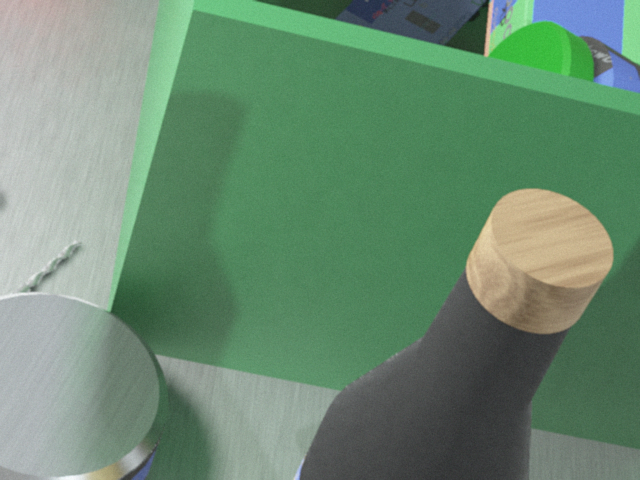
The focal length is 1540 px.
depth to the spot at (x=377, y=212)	533 mm
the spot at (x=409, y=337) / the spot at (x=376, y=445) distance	187 mm
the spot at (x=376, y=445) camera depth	397 mm
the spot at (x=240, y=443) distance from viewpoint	579 mm
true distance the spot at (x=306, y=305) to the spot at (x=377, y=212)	56 mm
